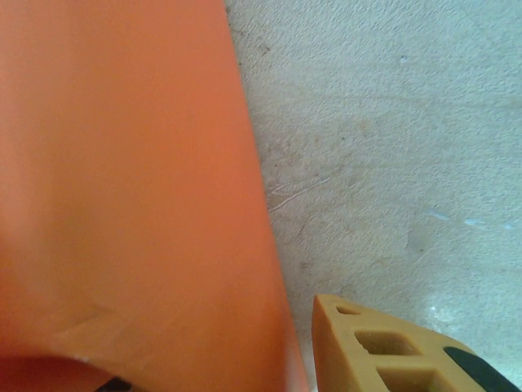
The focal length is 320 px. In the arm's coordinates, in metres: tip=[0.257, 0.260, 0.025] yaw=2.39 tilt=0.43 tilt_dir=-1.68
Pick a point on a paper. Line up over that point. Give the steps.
Paper: at (122, 180)
Spot straight below the gripper: (265, 303)
Offset right in the picture ≈ -0.043 m
Offset up in the picture ≈ 0.038 m
Picture right, in the arm's axes = (cos(yaw), sin(yaw)) = (cos(2.39), sin(2.39)) = (-0.731, 0.683)
Picture up, in the arm's axes = (-sin(yaw), cos(yaw)) = (-0.683, -0.731)
Move = offset right * picture right + offset up * picture up = -0.043 * (-0.731, 0.683) + 0.038 * (-0.683, -0.731) = (0.005, -0.057) m
New position = tip + move = (0.257, 0.260) + (0.005, -0.057) = (0.262, 0.203) m
Length of the move = sqrt(0.005^2 + (-0.057)^2) = 0.057 m
Lined up to begin with (within 0.02 m)? 0.057 >= 0.02, so no
